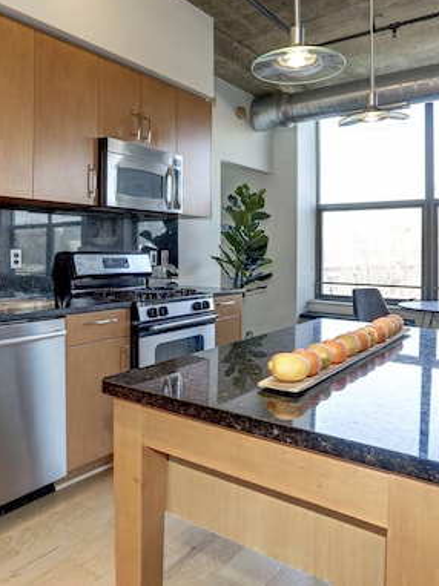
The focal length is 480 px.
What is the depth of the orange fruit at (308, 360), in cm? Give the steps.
Opposite edges: (301, 348), (314, 375)
Physical size ≈ 7.2 cm
Apparent size = √((314 − 301)² + (375 − 348)²) = 30 px
Distance = focal length × physical size / apparent size = 480 × 7.2 / 30 = 115.2 cm
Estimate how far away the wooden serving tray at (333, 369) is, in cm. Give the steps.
Opposite edges: (259, 389), (408, 335)
Physical size ≈ 37.1 cm
Apparent size = √((408 − 259)² + (389 − 335)²) = 158 px
Distance = focal length × physical size / apparent size = 480 × 37.1 / 158 = 112.7 cm
